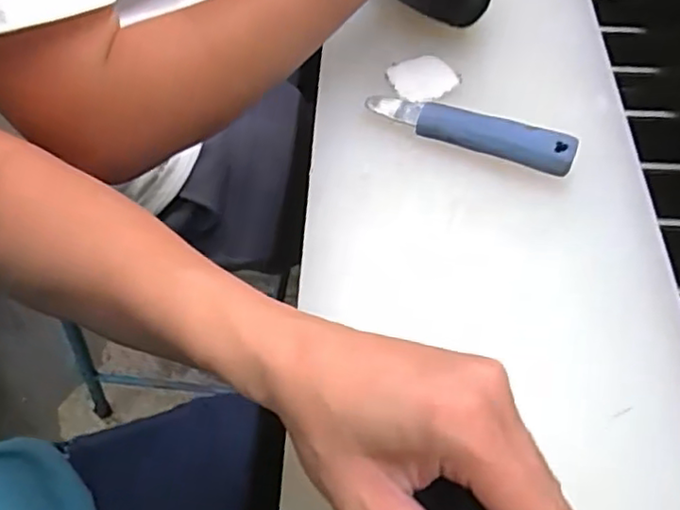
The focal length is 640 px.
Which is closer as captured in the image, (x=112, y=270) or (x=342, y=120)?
(x=112, y=270)

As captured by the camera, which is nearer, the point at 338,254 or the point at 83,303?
the point at 83,303

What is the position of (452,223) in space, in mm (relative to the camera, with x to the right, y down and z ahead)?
(81, -23, 463)

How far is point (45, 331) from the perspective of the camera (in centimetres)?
120.0

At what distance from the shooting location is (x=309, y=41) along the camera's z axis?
1.457 feet

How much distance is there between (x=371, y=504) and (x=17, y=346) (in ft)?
3.696

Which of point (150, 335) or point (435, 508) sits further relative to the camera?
point (150, 335)

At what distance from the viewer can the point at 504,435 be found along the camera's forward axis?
243 mm

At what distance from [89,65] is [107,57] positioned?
1.2 cm

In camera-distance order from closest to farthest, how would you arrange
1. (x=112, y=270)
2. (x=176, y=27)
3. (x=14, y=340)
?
(x=112, y=270) → (x=176, y=27) → (x=14, y=340)

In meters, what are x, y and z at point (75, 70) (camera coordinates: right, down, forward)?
(-0.164, -0.114, 0.397)

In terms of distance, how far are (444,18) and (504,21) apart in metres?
0.064

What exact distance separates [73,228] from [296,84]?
17.85 inches

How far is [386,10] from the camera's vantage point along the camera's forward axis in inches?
21.44

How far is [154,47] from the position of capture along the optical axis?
1.341 feet

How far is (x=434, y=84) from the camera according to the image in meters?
0.507

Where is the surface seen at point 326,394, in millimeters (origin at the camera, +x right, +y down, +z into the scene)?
(-6, 57, 261)

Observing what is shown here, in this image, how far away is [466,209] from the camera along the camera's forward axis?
463 mm

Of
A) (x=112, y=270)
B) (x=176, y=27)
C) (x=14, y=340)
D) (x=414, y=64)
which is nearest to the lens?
(x=112, y=270)

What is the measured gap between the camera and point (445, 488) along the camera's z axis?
0.254m

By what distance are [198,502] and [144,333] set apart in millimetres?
234

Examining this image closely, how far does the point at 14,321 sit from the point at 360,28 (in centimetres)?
95.9

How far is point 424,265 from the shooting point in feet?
1.481
